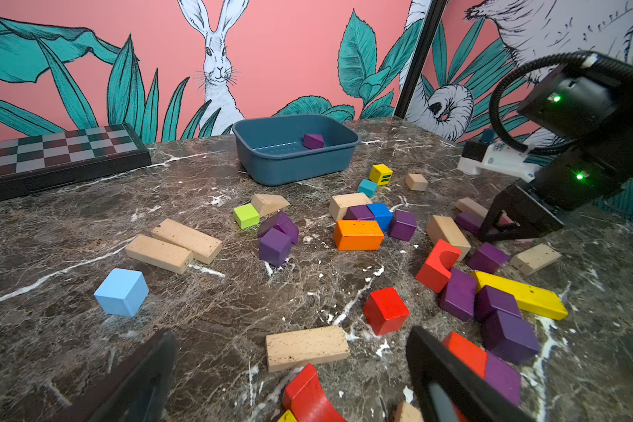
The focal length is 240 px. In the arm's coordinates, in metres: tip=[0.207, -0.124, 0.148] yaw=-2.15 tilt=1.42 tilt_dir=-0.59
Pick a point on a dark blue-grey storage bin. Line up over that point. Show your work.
Dark blue-grey storage bin: pixel (277, 161)
Where the gripper would land: below the image
Error right in the image ≈ -0.011 m
Error up in the image ≈ 0.317 m
Image right, in the arm's axes = (cos(yaw), sin(yaw)) = (cos(-2.15), sin(-2.15)) = (-0.547, -0.837)
Image up, in the arm's axes = (-sin(yaw), cos(yaw)) = (0.837, -0.547)
Move = error right * image right + error up * image up = -0.011 * (-0.547, -0.837) + 0.317 * (0.837, -0.547) = (0.271, -0.164) m
Goal = tip + move = (0.207, -0.124) + (0.271, -0.164) = (0.478, -0.288) m
Distance to move = sqrt(0.271^2 + (-0.164)^2) = 0.317 m
Already lined up (within 0.02 m)? 0.317 >= 0.02, so no
